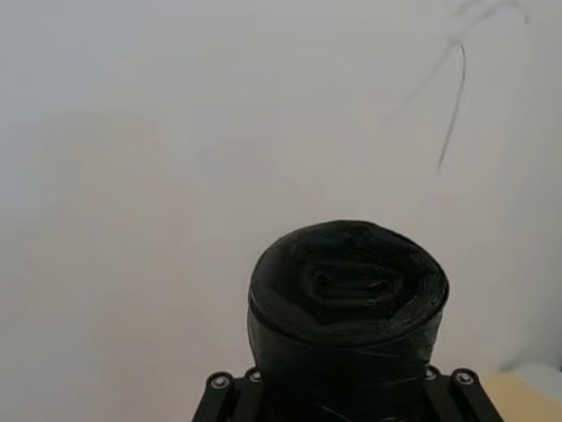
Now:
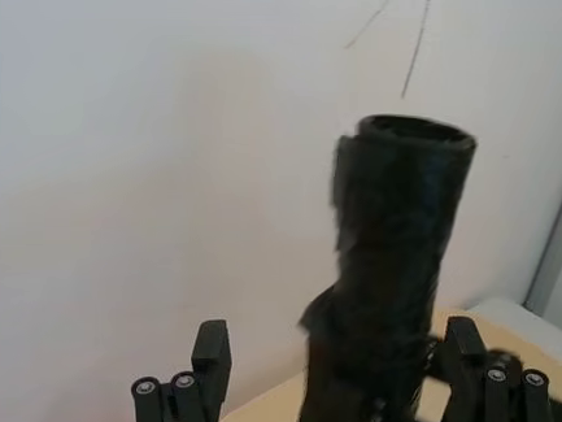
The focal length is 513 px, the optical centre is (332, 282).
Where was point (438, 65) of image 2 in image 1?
[472, 138]
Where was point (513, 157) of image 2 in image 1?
[548, 222]
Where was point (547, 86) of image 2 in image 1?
out of view
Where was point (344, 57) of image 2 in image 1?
[386, 132]
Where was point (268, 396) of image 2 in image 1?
out of view
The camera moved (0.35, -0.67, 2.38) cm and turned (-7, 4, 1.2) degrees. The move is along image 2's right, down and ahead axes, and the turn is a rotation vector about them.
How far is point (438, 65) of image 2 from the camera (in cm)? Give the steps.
Match in image 1: (472, 138)
Lens distortion: small
With the camera's turn undone = (472, 138) rotated by (7, -4, -1.2) degrees = (436, 68)
Parallax in y = 68 - 65 = 3 px, too small to triangulate
Depth: about 46.8 cm
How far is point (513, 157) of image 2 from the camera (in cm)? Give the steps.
Match in image 1: (548, 222)
Lens distortion: small
With the camera's turn undone = (548, 222) rotated by (7, -4, -1.2) degrees = (509, 156)
Parallax in x = 509 - 513 = -4 px, too small to triangulate
Depth: about 64.6 cm
